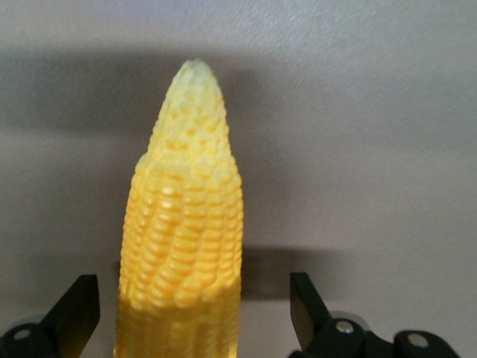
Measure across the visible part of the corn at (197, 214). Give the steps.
True span: about 4.0 cm
Edges: (126, 210), (243, 217)
Span in pixels = sqrt((243 - 126)^2 + (217 - 210)^2) = 117 px
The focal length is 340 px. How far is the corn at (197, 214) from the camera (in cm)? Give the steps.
Distance from the camera = focal length * true span / span in pixels = 340 * 4.0 / 117 = 11.6 cm
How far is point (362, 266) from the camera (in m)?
0.15
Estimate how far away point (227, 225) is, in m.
0.11
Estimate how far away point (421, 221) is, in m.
0.14
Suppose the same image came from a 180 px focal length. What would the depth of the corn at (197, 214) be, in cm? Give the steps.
Distance from the camera = focal length * true span / span in pixels = 180 * 4.0 / 117 = 6.2 cm
